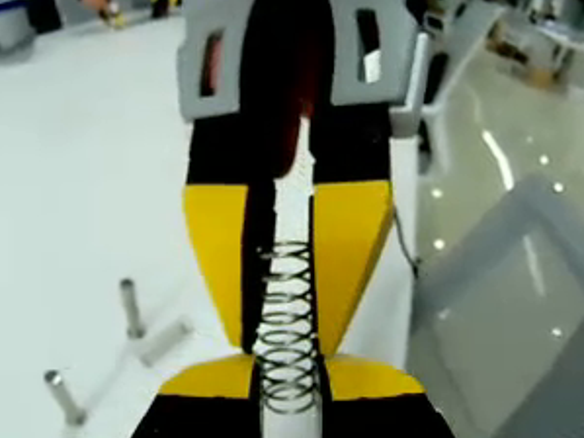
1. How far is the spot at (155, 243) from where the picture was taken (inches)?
16 inches
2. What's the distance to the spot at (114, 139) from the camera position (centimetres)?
57 centimetres
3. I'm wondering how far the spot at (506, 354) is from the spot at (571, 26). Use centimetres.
618 centimetres
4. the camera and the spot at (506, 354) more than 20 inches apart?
no
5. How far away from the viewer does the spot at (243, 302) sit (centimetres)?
11 centimetres
